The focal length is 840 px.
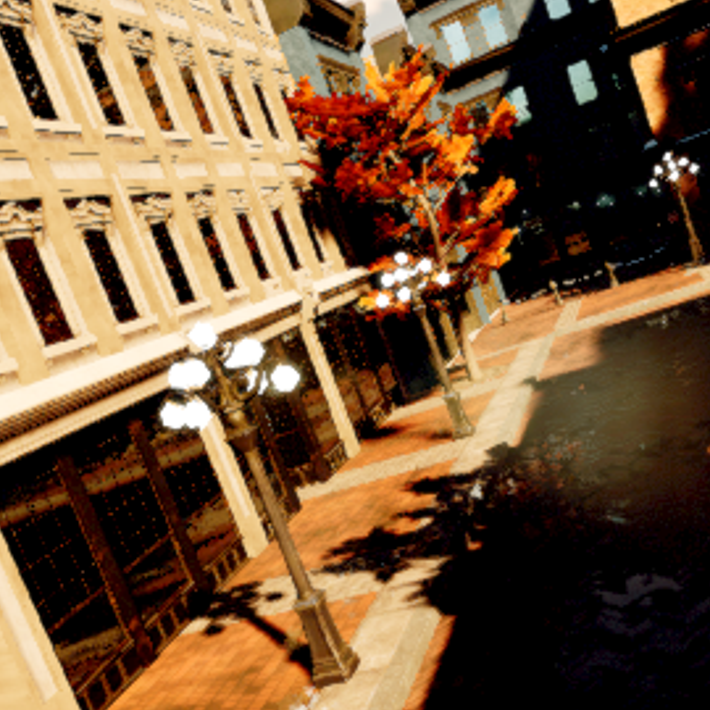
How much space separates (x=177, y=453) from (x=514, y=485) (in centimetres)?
502

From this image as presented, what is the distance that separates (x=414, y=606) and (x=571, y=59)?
35194 millimetres

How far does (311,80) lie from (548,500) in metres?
14.5

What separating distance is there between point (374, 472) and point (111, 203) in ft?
22.2

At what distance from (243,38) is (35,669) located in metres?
15.2

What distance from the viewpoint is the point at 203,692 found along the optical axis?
9.06 m

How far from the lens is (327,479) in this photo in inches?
649

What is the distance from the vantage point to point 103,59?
14.0 metres

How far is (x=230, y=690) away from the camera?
8.87 meters

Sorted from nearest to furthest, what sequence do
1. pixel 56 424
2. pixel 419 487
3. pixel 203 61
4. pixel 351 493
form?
pixel 56 424 < pixel 419 487 < pixel 351 493 < pixel 203 61

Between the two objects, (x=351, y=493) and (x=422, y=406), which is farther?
(x=422, y=406)

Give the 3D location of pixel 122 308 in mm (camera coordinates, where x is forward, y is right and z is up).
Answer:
(12349, -3376, 650)

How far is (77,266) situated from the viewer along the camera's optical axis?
11388mm

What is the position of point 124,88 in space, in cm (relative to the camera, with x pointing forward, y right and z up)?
(1431, -383, 444)

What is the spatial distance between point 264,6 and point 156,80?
7.77 m

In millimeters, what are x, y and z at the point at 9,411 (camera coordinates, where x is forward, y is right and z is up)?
(9157, -3727, -625)

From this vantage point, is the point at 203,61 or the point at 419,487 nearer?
the point at 419,487

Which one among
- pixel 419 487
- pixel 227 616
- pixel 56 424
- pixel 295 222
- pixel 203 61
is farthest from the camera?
pixel 295 222

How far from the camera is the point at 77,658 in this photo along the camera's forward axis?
31.1ft

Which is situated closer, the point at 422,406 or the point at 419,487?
the point at 419,487

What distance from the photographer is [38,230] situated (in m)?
11.1

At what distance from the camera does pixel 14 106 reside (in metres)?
11.2

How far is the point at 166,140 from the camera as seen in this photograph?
49.7 feet
